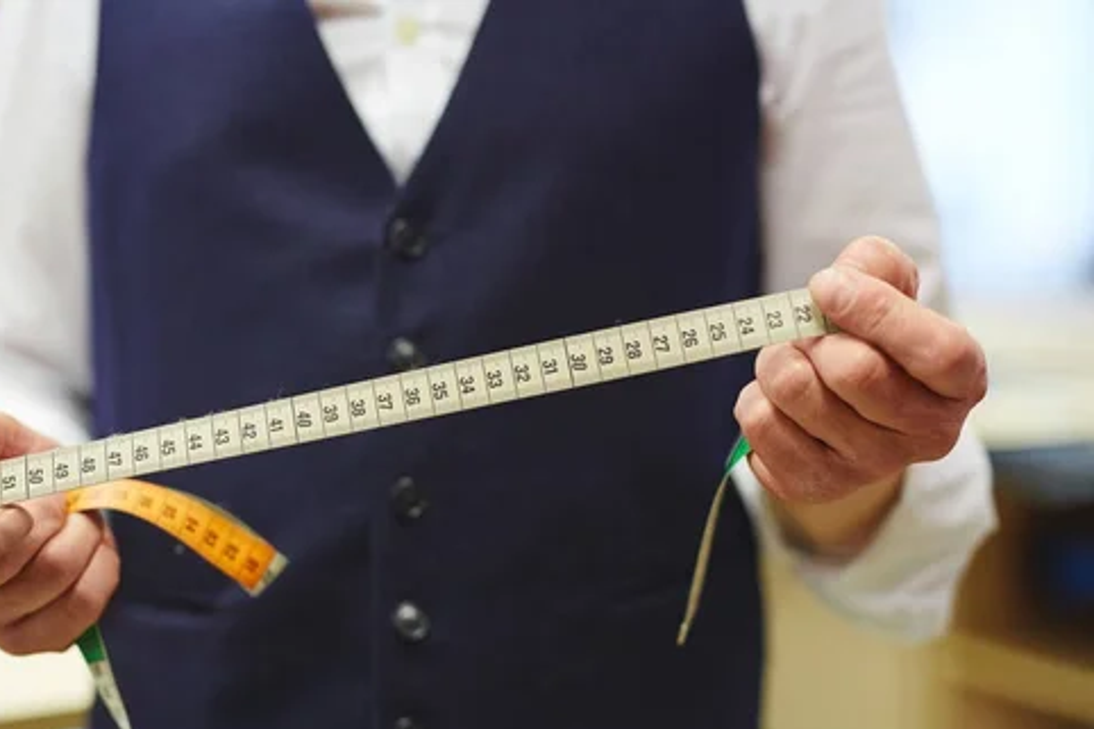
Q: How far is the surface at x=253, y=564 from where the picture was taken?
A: About 76.9 centimeters from the camera.
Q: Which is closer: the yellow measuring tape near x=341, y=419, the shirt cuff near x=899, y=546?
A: It looks like the yellow measuring tape is nearer.
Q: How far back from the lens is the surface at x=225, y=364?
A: Close to 81.4 centimeters.
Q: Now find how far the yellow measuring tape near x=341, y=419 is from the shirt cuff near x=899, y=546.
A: 24.8 centimeters
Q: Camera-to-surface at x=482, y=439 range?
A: About 80.5 centimeters.
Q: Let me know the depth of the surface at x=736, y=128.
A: Roughly 81.1 centimeters.
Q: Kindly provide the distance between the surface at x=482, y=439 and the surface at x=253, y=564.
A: roughly 10.4 centimeters
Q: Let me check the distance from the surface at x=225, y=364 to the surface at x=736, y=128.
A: Somewhere around 21.8 centimeters.
